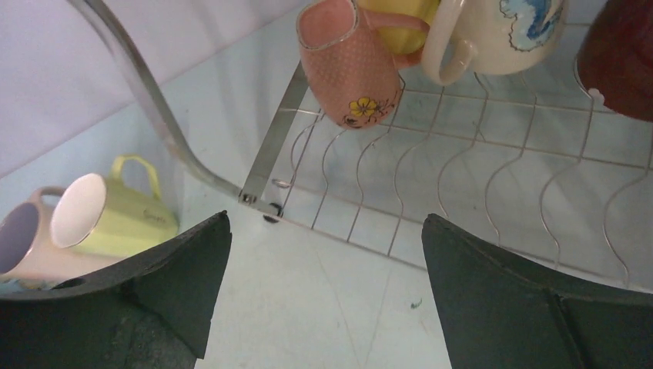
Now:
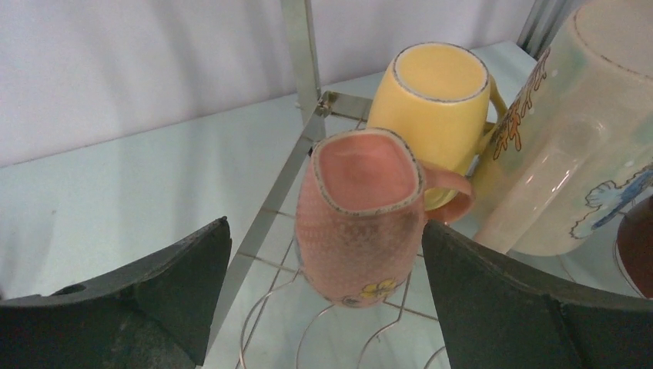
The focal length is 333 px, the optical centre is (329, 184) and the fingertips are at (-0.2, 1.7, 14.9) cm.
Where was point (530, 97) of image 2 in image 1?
out of view
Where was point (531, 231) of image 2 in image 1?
[481, 52]
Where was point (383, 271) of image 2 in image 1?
[354, 90]
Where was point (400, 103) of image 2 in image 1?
out of view
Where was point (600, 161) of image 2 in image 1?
out of view
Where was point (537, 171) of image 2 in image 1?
out of view
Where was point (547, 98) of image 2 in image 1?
out of view
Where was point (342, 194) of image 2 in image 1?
[312, 39]
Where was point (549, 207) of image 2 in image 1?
[479, 25]
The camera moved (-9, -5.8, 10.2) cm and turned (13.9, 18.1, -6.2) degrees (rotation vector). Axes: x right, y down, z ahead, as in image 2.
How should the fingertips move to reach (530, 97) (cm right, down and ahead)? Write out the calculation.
Same point in image 1: out of view, so can't triangulate
Depth by eye ~ 17.7 cm
Right of the camera = (x - centre x) * depth / focal length = (530 - 329) * 17.7 / 333 = 10.7 cm
Down from the camera = (y - centre y) * depth / focal length = (97 - 184) * 17.7 / 333 = -4.6 cm
Offset = (right, down, depth) - fingertips = (10.7, -4.6, 17.7) - (-0.2, 1.7, 14.9) = (10.9, -6.3, 2.8) cm
Between the fingers? no
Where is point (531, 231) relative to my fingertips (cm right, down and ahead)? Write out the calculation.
Same point in image 1: (481, 52)
Lens distortion: small
Corrected for the turn = (481, 52) rotated by (-13.9, -18.1, 6.2) degrees = (369, 156)
Shift in x = 369 - 531 = -162 px
Pixels from centre = 369 - 329 = 40 px
Depth = (focal length * move right - pixels from centre * move ahead) / shift = (333 * (-9) - 40 * 10.2) / (-162) = (-2997 - 408) / (-162) = -3405 / (-162) = 21.0 cm
Right of the camera ~ 12.9 cm
Down from the camera ~ 3.0 cm
Offset = (right, down, depth) - fingertips = (12.9, 3.0, 21.0) - (-0.2, 1.7, 14.9) = (13.1, 1.3, 6.1) cm
Between the fingers? no
